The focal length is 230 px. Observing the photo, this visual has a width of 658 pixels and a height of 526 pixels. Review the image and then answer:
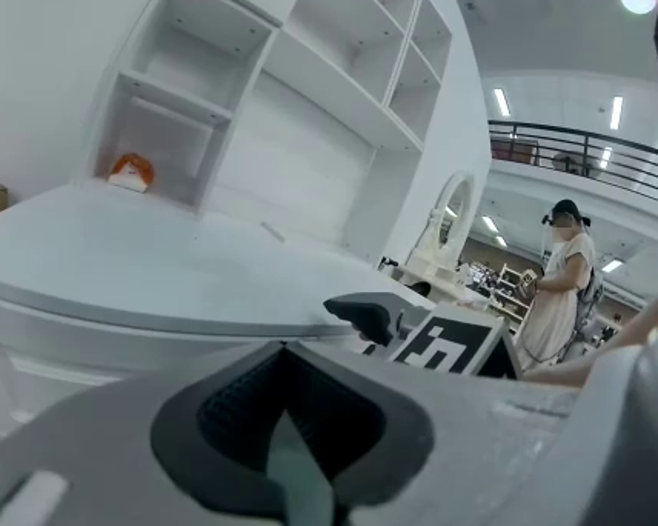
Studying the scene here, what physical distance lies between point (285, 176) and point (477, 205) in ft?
7.101

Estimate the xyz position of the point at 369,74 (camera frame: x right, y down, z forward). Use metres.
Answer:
(0.174, -0.647, 0.666)

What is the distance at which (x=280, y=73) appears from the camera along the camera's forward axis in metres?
0.566

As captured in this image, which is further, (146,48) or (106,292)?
(146,48)

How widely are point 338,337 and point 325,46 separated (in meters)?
0.941

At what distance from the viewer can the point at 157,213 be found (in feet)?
1.165

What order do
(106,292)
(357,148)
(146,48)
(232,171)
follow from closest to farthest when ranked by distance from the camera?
1. (106,292)
2. (146,48)
3. (232,171)
4. (357,148)

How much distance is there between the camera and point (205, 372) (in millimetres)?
75

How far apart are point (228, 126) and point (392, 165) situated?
28.48 inches

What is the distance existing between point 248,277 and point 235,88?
47.9 cm

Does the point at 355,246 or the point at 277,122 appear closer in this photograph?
the point at 277,122

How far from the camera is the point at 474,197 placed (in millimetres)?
1912

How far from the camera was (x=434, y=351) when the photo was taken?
0.480 ft

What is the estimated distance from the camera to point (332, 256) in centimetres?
75.9

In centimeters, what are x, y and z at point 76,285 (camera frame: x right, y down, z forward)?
(-19.0, 2.7, 11.6)

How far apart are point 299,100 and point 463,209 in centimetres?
172.8

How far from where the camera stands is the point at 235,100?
410 mm

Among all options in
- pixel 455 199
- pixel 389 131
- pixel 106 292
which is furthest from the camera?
pixel 455 199

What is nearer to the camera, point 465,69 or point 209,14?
point 209,14

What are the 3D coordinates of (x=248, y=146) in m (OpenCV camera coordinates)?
(-0.250, -0.372, 0.649)

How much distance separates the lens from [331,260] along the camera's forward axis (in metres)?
0.675

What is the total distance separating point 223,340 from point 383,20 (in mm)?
961

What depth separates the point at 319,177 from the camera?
0.873 m
